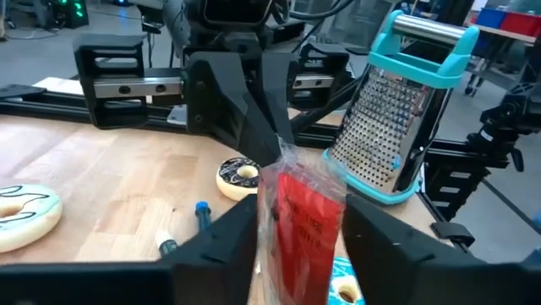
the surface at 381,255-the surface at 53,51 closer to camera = the surface at 381,255
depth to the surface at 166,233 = 30.3 cm
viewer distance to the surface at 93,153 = 41.2 cm
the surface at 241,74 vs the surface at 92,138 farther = the surface at 92,138
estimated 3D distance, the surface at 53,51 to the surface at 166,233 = 355.5 cm
